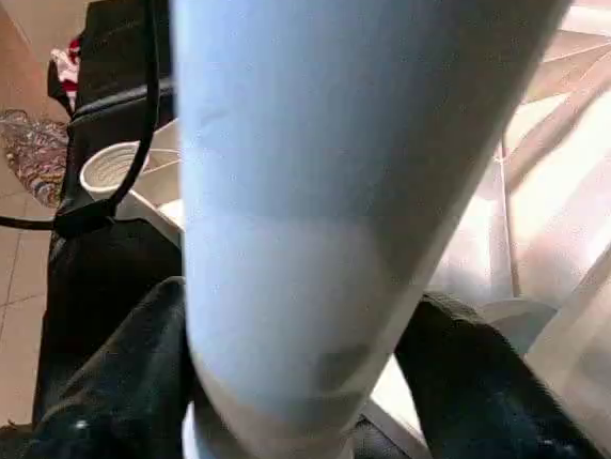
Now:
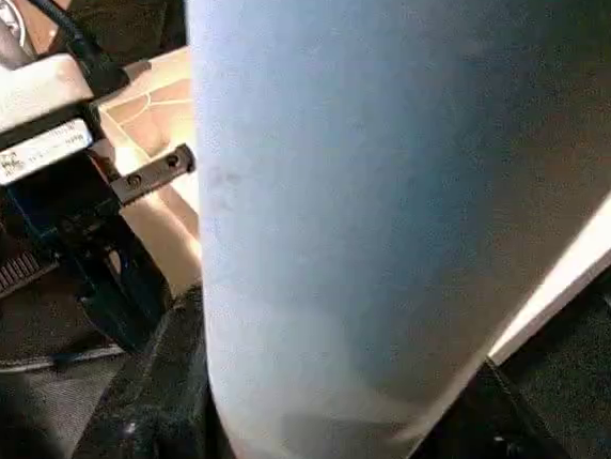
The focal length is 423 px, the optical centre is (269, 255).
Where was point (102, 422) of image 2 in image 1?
on the gripper
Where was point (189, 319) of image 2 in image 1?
on the gripper
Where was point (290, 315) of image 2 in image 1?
moved
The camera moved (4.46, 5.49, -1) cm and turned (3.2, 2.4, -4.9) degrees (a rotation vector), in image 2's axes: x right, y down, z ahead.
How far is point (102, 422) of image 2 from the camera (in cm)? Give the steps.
Match in image 1: it moves with the camera, so can't triangulate
Estimated depth ≈ 6.4 cm
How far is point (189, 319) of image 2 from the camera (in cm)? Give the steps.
Match in image 1: it moves with the camera, so can't triangulate
Estimated depth ≈ 8.2 cm
